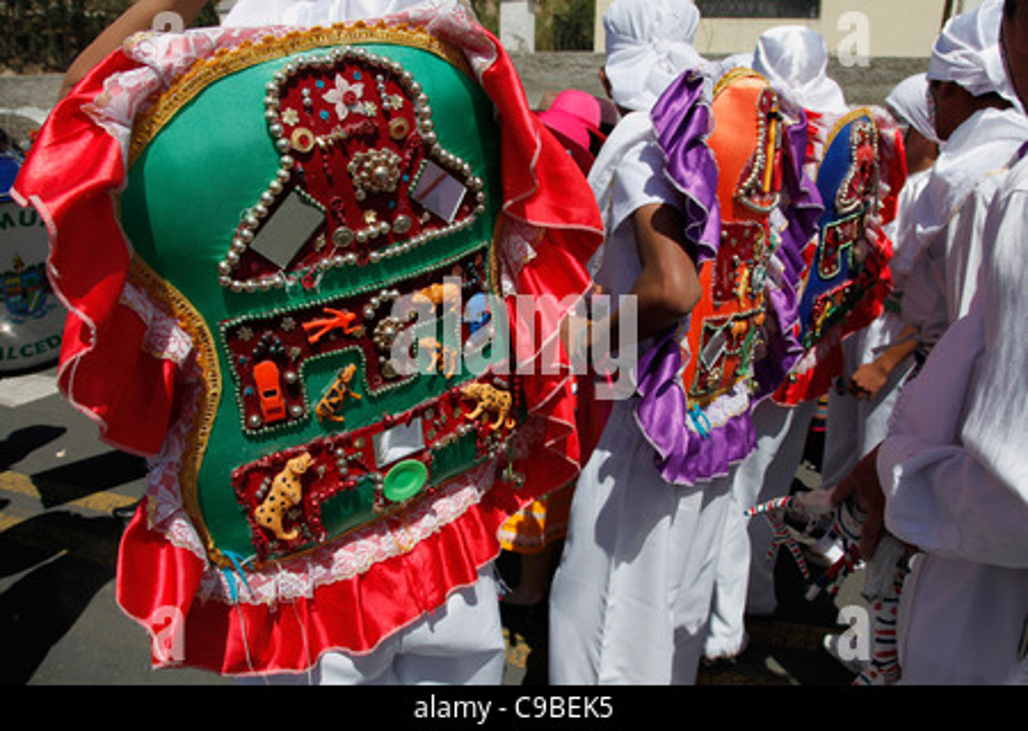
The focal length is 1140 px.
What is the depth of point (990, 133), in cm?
238.1
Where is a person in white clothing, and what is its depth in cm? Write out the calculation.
Pixel: (773, 419)
Edges: (732, 656), (809, 30)
Apparent span = sqrt((809 - 732)^2 + (656 - 30)^2) = 631 px
Actual span: about 145.9 cm
Distance from the camera = focal length * actual span / apparent span = 1140 * 145.9 / 631 = 263.6 cm
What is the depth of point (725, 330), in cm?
203.8
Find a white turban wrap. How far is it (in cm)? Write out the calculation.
Pixel: (798, 67)
Edges: (768, 30), (839, 113)
Apparent span = sqrt((839 - 768)^2 + (113 - 30)^2) = 109 px
Actual span: about 24.4 cm
Distance from the camera = focal length * actual span / apparent span = 1140 * 24.4 / 109 = 255.2 cm
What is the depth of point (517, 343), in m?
1.71
